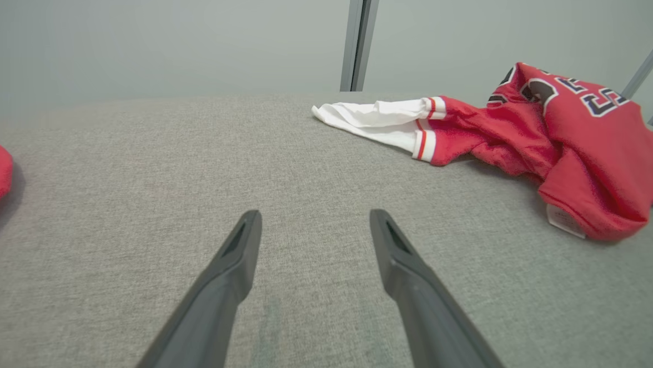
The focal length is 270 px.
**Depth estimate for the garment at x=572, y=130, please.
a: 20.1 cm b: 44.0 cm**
a

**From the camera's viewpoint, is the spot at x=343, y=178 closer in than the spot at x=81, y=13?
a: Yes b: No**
a

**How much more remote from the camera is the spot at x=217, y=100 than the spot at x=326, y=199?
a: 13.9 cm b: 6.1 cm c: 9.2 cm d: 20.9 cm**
a

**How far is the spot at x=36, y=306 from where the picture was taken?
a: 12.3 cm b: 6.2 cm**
a

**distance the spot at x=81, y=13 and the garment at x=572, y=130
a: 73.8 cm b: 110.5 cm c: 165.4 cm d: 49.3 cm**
a

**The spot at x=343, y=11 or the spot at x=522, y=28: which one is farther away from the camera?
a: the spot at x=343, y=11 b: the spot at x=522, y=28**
b

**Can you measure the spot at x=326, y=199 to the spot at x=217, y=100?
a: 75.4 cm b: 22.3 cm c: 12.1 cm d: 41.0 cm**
b

